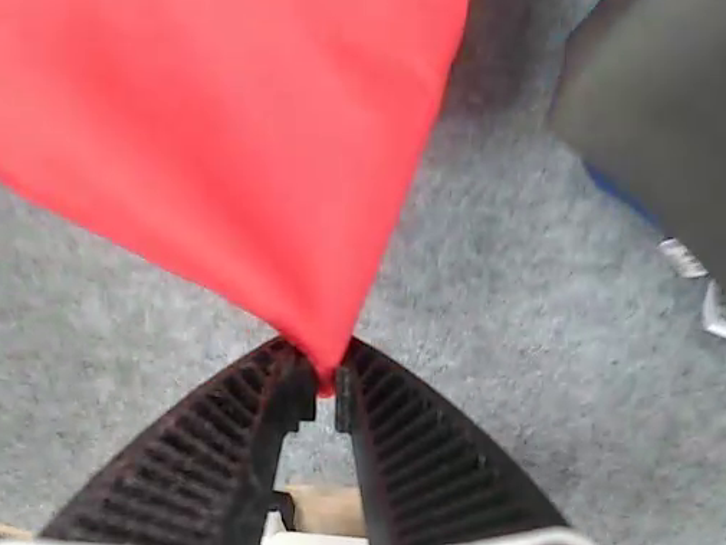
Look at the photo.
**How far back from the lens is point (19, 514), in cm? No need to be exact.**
Approx. 26 cm.

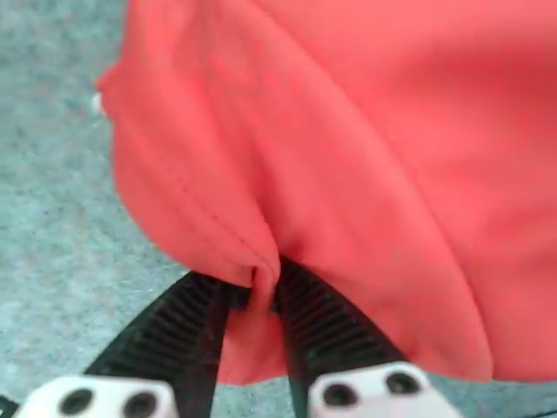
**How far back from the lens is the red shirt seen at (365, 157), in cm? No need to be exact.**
Approx. 10 cm.

